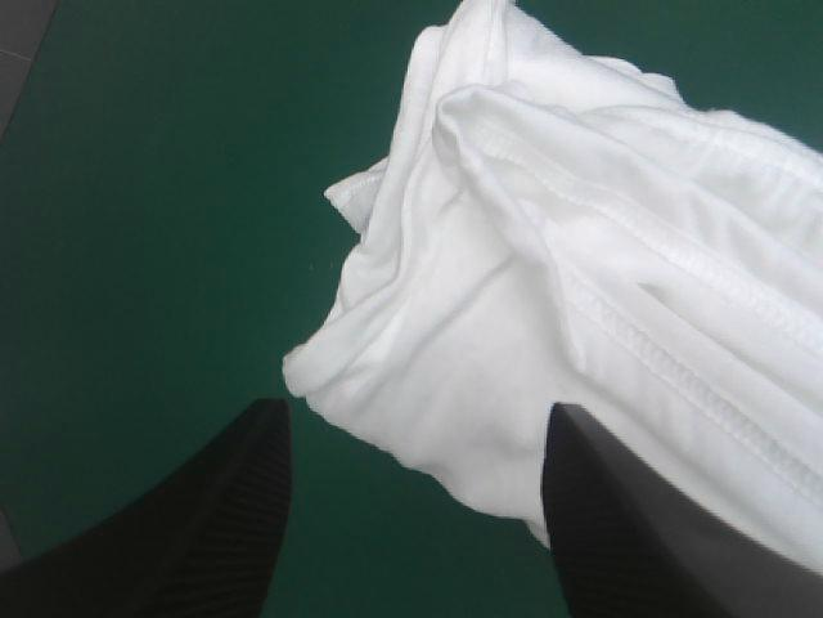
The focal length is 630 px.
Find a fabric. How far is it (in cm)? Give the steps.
Pixel: (601, 245)
Edges: (509, 516), (703, 112)
Size in pixels = √((703 − 509)² + (516 − 112)²) = 448 px
Actual size ≈ 15.5 cm
Depth = focal length × actual size / size in pixels = 630 × 15.5 / 448 = 21.8 cm
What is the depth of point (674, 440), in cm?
19.4
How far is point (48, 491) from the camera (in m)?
0.432
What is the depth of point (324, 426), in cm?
29.4
